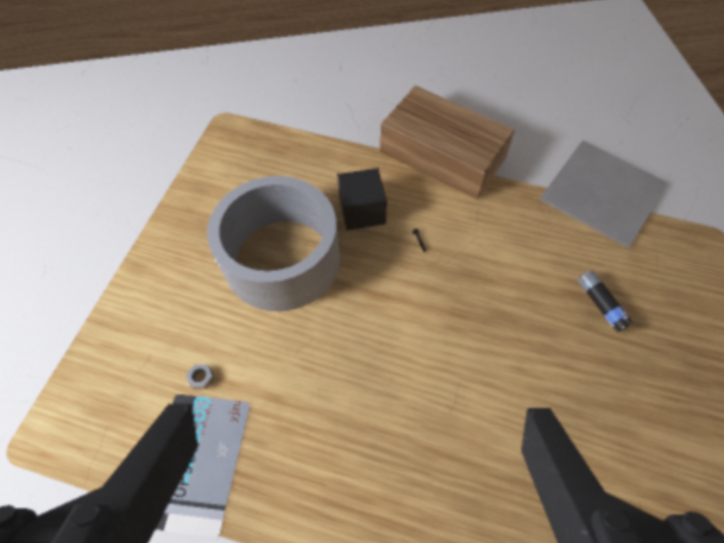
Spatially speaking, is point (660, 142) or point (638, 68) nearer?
point (660, 142)

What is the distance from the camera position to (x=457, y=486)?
0.323 metres

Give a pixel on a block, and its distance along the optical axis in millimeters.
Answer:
(362, 198), 398 millimeters

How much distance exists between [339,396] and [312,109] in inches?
11.23

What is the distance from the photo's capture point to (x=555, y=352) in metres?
0.367

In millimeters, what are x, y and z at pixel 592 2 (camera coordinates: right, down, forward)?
(263, -306, 574)

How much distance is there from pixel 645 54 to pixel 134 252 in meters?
0.541

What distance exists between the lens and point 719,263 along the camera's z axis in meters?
0.402

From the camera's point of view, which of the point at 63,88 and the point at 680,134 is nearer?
the point at 680,134

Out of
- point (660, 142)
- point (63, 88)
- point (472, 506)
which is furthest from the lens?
point (63, 88)

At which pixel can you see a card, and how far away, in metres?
(208,467), 0.332 metres

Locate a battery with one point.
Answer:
(604, 301)

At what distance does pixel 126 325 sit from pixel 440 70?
1.254ft

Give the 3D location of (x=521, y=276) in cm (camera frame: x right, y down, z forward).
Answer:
(12.9, 0.4, 39.9)

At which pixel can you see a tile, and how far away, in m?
(604,193), 0.435 m

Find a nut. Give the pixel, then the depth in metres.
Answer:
(195, 372), 0.361 metres

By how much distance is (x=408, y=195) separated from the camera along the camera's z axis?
1.450ft

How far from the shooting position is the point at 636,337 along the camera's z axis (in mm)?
371

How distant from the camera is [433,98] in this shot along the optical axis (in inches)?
17.67

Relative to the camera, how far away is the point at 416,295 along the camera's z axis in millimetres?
393

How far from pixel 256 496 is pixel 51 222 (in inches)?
11.37

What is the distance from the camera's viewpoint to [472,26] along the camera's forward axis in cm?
55.6
